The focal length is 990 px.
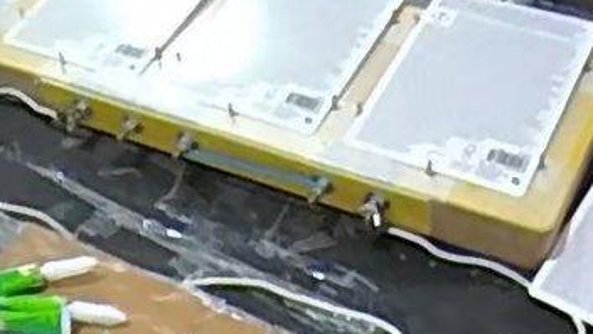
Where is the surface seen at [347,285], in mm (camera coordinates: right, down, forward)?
(30, 70, 584)

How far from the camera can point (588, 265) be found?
0.559 metres

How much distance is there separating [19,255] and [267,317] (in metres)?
0.163

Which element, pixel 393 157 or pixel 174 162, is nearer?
pixel 393 157

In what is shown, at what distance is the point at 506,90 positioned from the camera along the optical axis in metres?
0.628

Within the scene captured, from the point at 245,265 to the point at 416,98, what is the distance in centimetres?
15.2

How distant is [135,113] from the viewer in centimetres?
65.4

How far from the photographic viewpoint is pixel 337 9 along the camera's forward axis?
0.701 m

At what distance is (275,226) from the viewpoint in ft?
2.027

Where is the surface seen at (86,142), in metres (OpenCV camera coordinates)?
(-0.143, -0.017, 0.678)

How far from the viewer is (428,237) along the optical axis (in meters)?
0.597

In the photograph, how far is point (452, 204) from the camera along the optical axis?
573 millimetres

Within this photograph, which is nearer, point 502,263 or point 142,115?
point 502,263

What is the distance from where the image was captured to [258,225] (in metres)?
0.620

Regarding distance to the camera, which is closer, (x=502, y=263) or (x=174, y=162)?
(x=502, y=263)

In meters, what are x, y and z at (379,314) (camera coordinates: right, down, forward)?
(0.048, 0.084, 0.566)

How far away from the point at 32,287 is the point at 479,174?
0.272 metres

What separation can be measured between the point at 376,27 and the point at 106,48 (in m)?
0.187

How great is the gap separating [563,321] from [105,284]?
26.3cm

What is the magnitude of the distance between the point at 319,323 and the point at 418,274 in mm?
69

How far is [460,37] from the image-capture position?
0.667m
